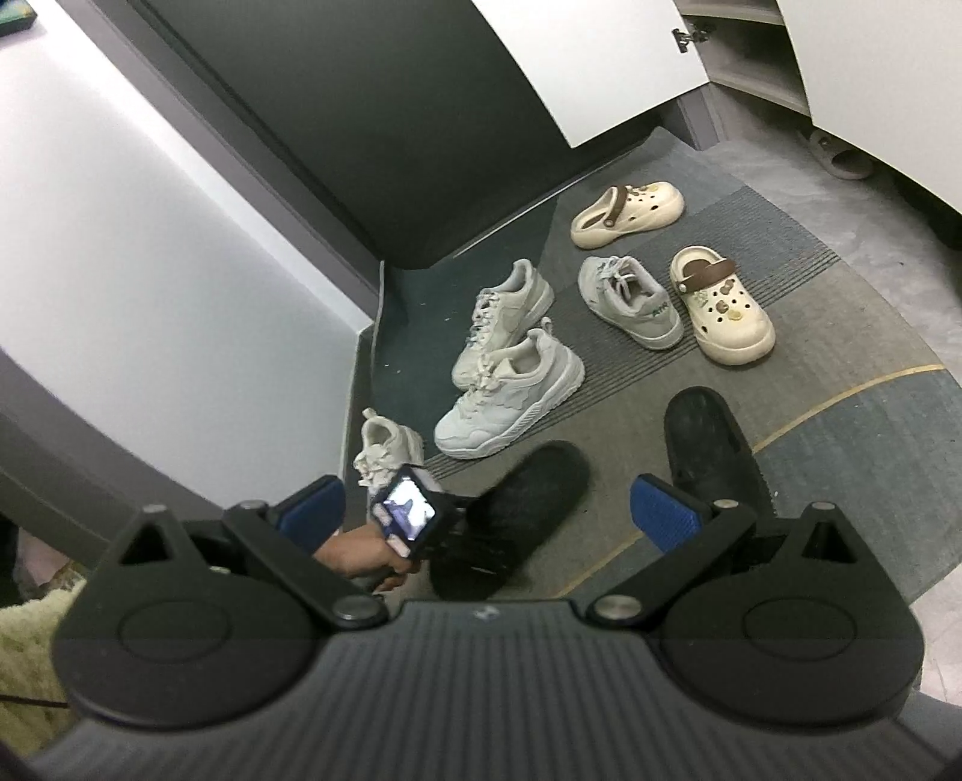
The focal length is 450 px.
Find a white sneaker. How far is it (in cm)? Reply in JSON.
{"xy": [519, 383], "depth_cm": 69.9}
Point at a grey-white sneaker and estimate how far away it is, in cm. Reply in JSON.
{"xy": [619, 291], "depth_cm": 68.5}
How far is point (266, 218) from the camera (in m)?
0.926
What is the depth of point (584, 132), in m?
0.883
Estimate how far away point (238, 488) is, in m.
0.630
